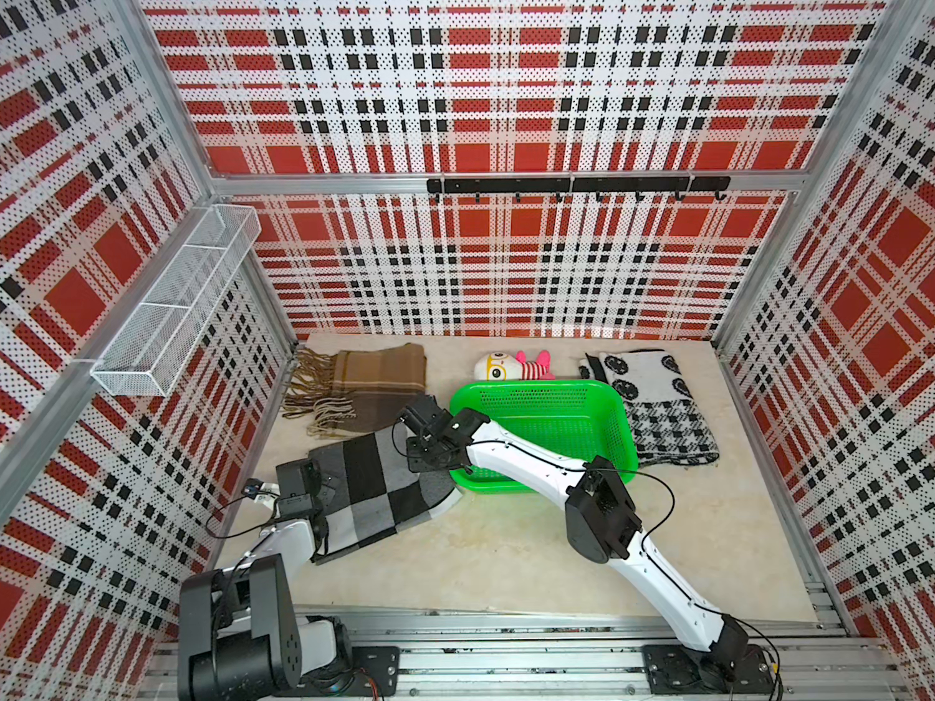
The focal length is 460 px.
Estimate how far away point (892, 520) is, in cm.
75.7
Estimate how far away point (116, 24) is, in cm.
69.9
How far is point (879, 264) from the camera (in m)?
0.776
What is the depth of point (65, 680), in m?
0.609
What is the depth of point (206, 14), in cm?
72.0
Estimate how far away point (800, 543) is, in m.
0.915
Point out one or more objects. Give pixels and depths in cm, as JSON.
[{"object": "black hook rail", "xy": [555, 186], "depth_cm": 90.3}, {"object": "white wire mesh shelf", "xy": [136, 361], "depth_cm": 68.9}]
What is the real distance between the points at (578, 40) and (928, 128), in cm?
55.3
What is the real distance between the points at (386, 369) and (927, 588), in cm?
108.7
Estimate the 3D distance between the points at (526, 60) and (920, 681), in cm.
117.8
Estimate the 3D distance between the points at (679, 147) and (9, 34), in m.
1.005
